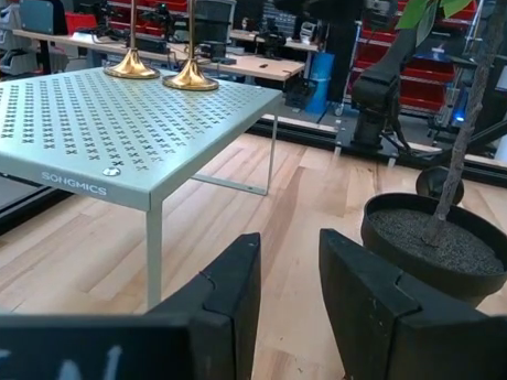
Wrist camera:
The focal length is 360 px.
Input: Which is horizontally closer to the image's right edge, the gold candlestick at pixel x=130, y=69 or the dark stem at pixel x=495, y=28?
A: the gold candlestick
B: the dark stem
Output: B
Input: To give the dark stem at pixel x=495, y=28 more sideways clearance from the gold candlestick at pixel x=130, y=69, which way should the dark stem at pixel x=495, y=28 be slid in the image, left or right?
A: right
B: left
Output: A
